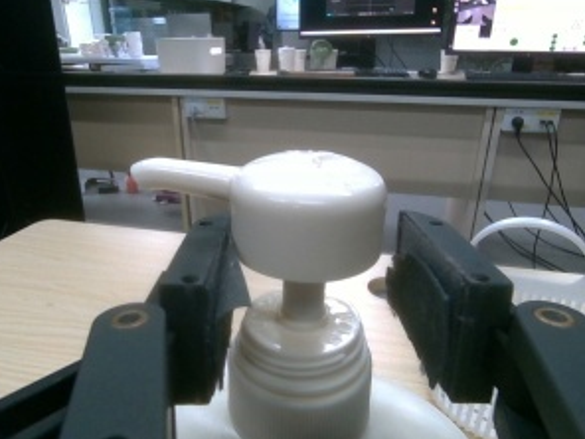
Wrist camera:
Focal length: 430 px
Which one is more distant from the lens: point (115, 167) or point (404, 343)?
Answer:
point (115, 167)
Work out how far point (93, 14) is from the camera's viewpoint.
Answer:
490 cm
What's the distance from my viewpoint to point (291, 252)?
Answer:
8 cm
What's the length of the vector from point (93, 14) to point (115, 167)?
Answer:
400 cm
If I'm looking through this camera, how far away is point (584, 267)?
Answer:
163 cm
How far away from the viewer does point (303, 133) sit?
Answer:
163 cm
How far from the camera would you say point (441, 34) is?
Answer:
176 cm
